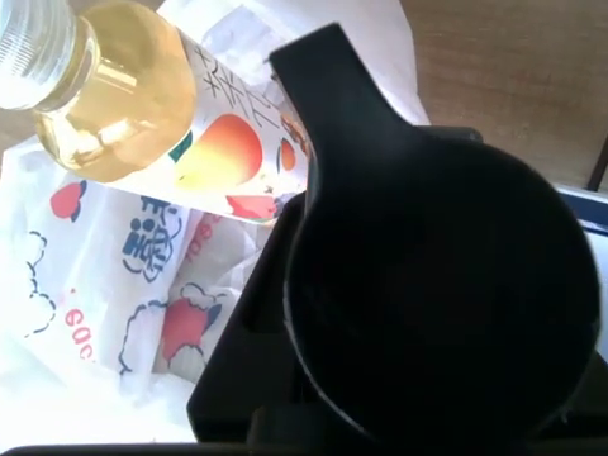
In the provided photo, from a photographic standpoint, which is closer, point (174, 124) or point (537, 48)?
point (174, 124)

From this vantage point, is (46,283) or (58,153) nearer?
(58,153)

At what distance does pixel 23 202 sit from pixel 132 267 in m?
0.077

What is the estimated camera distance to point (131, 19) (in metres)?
0.133

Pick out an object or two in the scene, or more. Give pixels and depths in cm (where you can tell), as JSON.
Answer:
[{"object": "bag", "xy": [52, 291], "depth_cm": 28.0}, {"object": "dark round container", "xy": [445, 291]}, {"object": "bottle", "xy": [128, 89], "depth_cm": 13.6}]

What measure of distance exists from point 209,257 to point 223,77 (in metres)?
0.137

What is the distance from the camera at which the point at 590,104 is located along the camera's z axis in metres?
0.197

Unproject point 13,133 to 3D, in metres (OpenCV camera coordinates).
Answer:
(-0.276, -0.090, 0.415)

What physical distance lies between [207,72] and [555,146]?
0.571 ft

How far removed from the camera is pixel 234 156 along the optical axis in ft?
0.578

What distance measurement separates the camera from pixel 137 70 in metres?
0.135

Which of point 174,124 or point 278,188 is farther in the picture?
point 278,188

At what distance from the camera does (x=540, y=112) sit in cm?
20.8

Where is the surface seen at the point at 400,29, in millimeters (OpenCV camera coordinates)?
(52, -106, 214)

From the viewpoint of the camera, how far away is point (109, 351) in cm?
29.1

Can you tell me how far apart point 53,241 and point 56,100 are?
0.612ft

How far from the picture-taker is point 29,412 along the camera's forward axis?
0.705 ft

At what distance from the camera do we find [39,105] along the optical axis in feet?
0.435
